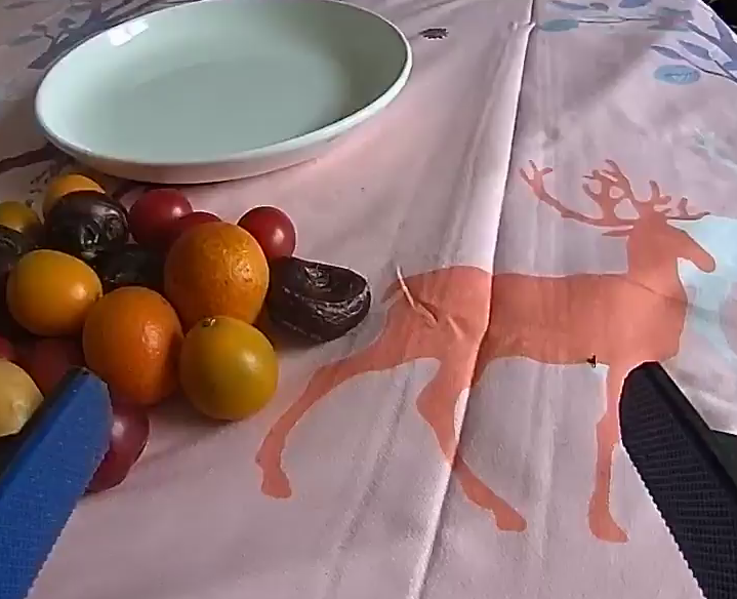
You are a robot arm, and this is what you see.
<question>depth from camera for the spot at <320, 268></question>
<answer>271mm</answer>
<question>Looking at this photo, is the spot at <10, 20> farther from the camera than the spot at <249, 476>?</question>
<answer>yes</answer>
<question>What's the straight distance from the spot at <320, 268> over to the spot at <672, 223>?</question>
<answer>185mm</answer>
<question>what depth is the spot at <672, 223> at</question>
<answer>304mm</answer>
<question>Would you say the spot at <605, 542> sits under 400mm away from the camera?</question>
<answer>yes</answer>
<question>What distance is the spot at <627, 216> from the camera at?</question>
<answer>310mm</answer>
